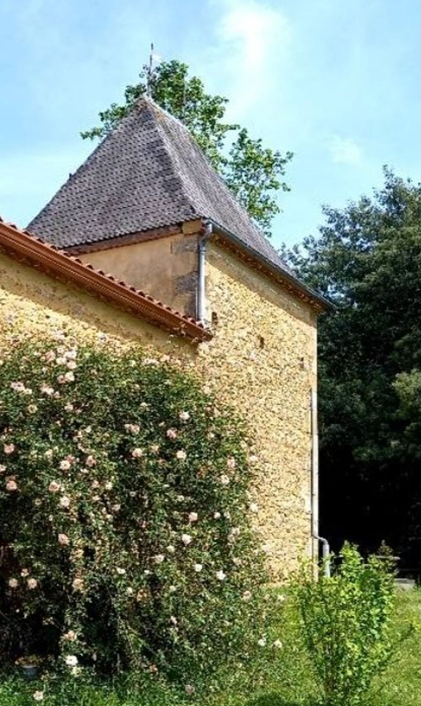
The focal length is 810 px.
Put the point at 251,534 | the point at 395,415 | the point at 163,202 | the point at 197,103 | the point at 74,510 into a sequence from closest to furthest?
the point at 74,510 → the point at 251,534 → the point at 163,202 → the point at 395,415 → the point at 197,103

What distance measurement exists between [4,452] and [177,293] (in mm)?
5396

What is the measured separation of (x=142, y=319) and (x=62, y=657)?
451cm

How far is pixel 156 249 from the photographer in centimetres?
1092

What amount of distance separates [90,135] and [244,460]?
18.9 meters

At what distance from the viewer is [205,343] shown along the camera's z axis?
1044cm

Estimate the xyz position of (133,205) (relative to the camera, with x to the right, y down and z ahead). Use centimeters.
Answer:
(-110, -208, 1166)

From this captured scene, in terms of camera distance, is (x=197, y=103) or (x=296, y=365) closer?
(x=296, y=365)

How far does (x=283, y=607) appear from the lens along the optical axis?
6.68 metres

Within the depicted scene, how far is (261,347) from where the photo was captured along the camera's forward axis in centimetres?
1197

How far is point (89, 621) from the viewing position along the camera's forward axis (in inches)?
216

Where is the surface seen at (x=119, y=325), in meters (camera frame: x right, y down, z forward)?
(-0.97, -0.29, 8.63)

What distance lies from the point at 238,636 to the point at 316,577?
2.83 ft

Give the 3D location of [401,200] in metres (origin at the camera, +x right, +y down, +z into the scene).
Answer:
(5.29, -4.22, 23.30)

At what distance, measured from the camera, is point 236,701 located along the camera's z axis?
17.8 feet

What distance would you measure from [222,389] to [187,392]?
312 centimetres

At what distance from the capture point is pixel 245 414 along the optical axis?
26.8 feet

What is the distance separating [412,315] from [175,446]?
16.7 meters

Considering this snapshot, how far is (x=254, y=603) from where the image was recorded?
6.17 meters

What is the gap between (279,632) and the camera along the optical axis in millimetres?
6984

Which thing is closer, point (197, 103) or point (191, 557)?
point (191, 557)

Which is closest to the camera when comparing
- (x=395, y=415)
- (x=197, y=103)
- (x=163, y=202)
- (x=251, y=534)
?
(x=251, y=534)
